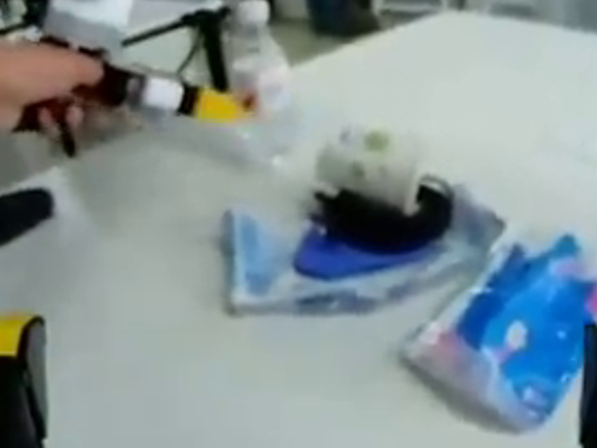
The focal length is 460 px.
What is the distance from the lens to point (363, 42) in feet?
2.862

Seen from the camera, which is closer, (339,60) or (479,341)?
(479,341)

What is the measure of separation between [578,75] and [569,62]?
76 mm

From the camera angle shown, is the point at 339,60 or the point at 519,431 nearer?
the point at 519,431

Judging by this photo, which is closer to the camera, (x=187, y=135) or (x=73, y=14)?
(x=73, y=14)

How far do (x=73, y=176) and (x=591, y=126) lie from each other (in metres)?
0.656

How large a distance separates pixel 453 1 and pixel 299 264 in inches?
113.79

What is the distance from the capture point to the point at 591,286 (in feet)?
0.923

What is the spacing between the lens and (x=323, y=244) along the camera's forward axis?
37.8 cm

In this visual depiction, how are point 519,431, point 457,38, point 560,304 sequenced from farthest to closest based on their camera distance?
1. point 457,38
2. point 560,304
3. point 519,431

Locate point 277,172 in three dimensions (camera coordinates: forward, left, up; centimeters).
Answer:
(49.9, 2.2, 5.5)

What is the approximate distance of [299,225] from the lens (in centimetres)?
40.9

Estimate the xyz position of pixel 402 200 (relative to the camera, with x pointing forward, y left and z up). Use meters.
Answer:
(0.365, -0.083, 0.017)

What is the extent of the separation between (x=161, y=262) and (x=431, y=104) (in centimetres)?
41.5

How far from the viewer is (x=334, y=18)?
358.4 centimetres

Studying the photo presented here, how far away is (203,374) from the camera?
0.299 m

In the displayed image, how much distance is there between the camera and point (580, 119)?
51.9cm

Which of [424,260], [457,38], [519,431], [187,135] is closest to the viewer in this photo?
[519,431]

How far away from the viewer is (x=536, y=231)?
371 millimetres

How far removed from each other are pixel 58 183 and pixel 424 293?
1.443 feet

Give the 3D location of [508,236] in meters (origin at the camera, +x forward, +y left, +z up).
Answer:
(0.374, -0.179, -0.017)

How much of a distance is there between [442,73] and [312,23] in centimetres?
338.0

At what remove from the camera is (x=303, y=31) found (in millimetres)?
3866
